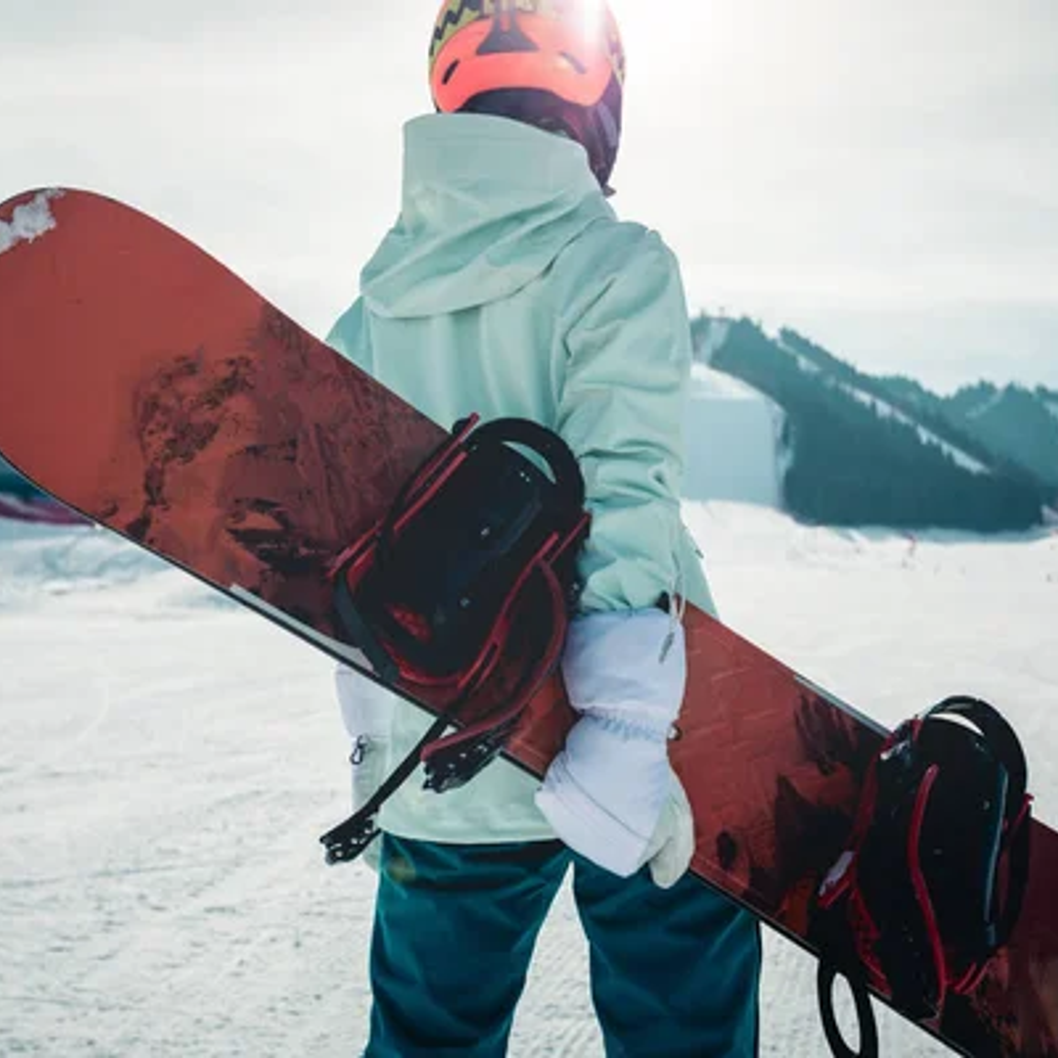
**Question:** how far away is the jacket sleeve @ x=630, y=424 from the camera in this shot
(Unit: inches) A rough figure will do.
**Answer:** 41

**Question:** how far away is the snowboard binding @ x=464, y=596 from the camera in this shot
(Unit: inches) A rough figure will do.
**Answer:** 41

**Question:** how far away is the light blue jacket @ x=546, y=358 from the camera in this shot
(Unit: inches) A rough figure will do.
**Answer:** 45

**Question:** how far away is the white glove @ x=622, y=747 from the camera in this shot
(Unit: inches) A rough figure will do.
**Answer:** 39

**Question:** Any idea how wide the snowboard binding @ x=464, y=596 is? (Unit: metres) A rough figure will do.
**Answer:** 0.25

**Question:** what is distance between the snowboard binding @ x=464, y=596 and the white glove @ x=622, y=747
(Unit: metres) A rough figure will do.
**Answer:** 0.23

